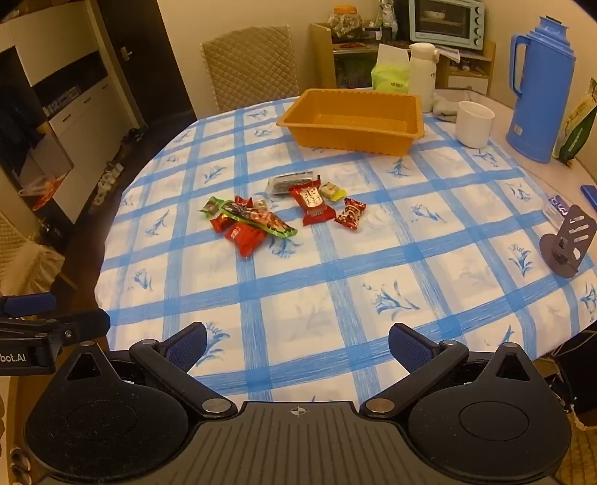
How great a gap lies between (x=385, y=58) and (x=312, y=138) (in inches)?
15.63

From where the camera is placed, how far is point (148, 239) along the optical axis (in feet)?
1.462

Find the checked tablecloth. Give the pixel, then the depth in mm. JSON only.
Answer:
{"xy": [336, 299], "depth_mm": 331}

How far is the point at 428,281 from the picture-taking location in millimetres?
325

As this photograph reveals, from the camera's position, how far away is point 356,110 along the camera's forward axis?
0.587m

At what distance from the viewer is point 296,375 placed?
281 millimetres

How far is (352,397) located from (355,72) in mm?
1598

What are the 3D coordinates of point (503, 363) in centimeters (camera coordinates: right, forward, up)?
(6.2, 6.4, -3.2)

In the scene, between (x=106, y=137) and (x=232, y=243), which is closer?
(x=232, y=243)

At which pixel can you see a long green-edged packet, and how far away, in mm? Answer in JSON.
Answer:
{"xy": [258, 218], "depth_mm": 384}

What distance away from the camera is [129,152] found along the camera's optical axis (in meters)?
2.372

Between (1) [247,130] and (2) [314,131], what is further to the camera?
(1) [247,130]

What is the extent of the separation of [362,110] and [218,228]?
0.439 meters

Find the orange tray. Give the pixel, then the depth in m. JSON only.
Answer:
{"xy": [373, 144], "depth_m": 0.473}

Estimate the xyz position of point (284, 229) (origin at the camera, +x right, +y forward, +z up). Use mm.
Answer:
(-19, 383, 40)

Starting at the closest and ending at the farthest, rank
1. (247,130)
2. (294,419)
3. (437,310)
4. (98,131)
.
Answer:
(294,419) → (437,310) → (247,130) → (98,131)

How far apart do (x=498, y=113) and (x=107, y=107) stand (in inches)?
124.76

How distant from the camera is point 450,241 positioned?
1.160 feet

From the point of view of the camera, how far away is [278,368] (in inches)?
11.36

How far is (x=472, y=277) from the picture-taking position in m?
0.316
